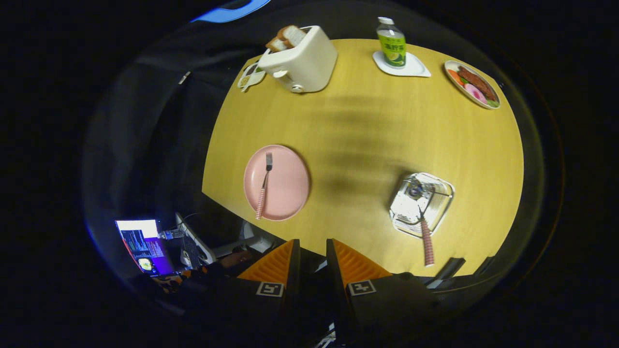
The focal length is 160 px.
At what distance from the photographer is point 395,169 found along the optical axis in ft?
0.96

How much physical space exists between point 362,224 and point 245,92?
0.68m

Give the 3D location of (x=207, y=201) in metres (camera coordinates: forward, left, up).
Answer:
(1.049, 0.844, -0.195)

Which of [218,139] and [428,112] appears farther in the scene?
[218,139]

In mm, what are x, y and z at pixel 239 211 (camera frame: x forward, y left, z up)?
(490, 253, -121)

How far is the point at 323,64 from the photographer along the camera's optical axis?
29.2 cm

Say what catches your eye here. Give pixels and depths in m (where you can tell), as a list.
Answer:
- white coaster (411, 67)
- pink plate (285, 186): 0.402 m
- wire cutlery holder (420, 202)
- cream toaster (302, 60)
- green-labelled bottle (391, 43)
- fork (262, 192): 0.422 m

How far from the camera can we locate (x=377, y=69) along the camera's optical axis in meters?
0.30

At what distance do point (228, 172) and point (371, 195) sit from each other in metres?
0.48

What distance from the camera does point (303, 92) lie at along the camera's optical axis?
1.292 feet

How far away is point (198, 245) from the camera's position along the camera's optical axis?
65.7cm

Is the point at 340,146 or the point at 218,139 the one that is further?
the point at 218,139

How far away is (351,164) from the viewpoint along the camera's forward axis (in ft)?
1.09

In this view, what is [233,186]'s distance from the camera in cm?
50.6

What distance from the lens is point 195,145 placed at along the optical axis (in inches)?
32.72

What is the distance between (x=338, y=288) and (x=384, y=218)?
27.1cm

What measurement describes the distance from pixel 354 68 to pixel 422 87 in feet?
0.64

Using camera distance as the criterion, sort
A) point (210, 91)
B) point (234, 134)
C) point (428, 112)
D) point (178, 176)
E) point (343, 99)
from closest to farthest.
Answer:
point (428, 112), point (343, 99), point (234, 134), point (210, 91), point (178, 176)
